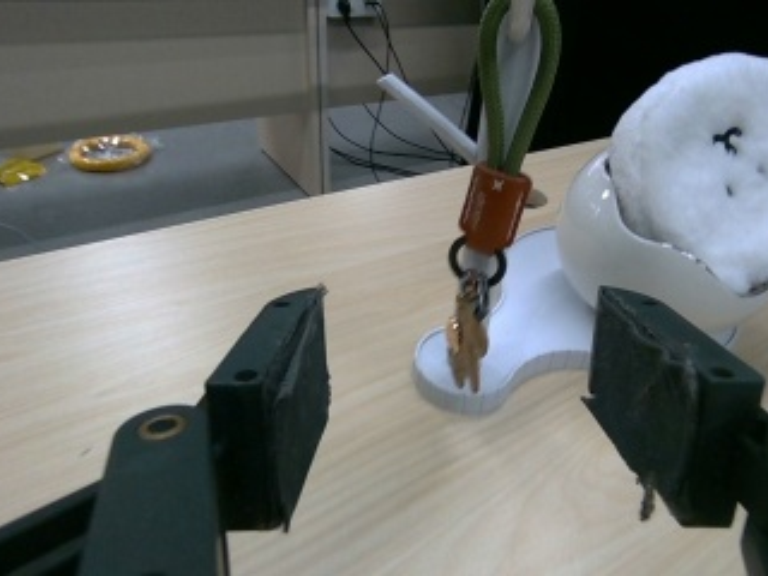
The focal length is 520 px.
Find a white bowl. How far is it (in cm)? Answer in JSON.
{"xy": [594, 248], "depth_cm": 29.3}
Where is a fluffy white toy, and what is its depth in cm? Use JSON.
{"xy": [738, 162], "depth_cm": 28.9}
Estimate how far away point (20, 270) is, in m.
0.361
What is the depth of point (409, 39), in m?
1.596
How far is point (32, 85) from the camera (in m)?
1.224
